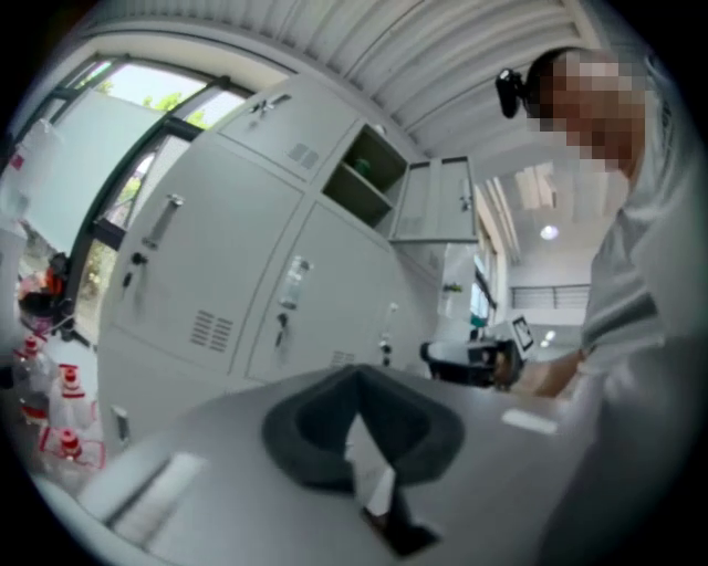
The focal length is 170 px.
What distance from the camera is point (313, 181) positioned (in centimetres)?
36.7

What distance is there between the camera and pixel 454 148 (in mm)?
1212

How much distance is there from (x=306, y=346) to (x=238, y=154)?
0.45m

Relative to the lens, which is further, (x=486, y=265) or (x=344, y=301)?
(x=486, y=265)

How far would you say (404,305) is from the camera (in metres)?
0.53

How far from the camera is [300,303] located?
341 mm

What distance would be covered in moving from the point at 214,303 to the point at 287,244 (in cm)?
18.2

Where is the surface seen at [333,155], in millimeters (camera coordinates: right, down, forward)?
(-63, -364, 403)

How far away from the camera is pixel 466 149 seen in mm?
1165

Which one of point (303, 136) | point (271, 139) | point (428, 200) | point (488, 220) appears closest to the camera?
point (271, 139)

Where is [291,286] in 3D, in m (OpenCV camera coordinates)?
(-0.133, 0.008, 0.331)

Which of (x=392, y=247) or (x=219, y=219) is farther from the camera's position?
(x=392, y=247)

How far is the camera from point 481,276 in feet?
10.42

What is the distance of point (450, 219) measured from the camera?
43.8 centimetres

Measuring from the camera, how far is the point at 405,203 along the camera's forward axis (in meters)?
0.56

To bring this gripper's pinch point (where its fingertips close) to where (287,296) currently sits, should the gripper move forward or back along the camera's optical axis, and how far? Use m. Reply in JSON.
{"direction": "forward", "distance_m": 0.215}

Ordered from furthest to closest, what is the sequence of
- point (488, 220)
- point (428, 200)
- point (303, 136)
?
point (488, 220), point (428, 200), point (303, 136)

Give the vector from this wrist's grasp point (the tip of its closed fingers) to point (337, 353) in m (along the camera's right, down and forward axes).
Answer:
(-0.051, 0.116, 0.273)

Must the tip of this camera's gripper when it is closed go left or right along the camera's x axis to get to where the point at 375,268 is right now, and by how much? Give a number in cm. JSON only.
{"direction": "right", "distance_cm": 4.8}

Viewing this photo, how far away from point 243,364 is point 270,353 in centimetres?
5.6

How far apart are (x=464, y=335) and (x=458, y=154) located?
1.70 meters

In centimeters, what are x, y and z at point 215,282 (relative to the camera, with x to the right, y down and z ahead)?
(-25.3, -0.1, 24.9)

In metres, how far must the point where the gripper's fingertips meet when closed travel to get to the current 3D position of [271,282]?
0.27

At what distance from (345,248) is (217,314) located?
31.4 centimetres

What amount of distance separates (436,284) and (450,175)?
1.414ft

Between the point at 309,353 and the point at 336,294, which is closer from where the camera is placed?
the point at 309,353

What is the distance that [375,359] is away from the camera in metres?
0.45
